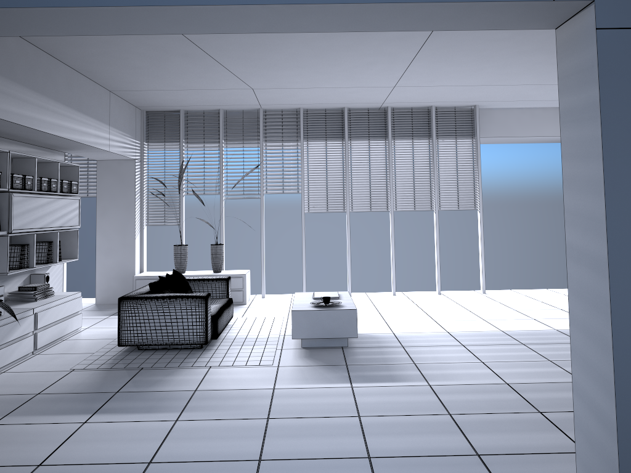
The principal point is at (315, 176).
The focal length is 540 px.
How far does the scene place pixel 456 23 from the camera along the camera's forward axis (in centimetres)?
252

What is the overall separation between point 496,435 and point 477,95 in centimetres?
576

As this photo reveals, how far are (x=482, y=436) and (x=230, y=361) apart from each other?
2.49 meters

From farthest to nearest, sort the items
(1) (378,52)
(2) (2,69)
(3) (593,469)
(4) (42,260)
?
(4) (42,260) > (1) (378,52) > (2) (2,69) > (3) (593,469)

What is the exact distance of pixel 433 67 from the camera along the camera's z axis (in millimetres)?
6493

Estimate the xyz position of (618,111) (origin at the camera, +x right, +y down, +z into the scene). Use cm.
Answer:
(145, -31, 261)

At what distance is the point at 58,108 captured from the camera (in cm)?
590

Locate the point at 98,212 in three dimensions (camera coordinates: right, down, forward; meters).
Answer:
(-3.36, 0.57, 8.42)

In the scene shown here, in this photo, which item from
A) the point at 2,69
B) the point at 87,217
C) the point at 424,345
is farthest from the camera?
the point at 87,217

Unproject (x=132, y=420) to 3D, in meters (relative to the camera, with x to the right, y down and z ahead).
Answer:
(-1.22, 1.62, 3.60)

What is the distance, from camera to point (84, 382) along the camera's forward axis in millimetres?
4446

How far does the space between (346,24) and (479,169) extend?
6815 mm

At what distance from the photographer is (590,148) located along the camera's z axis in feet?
7.61

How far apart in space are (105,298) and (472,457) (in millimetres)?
6761

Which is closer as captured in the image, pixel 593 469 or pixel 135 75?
pixel 593 469

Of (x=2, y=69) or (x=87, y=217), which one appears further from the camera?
(x=87, y=217)

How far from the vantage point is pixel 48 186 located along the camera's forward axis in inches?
250

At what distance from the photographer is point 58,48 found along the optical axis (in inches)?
217

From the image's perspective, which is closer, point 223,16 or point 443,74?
point 223,16

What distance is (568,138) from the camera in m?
2.52

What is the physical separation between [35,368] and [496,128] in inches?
295

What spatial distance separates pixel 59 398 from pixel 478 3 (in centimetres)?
395

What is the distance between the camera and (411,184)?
8.92m
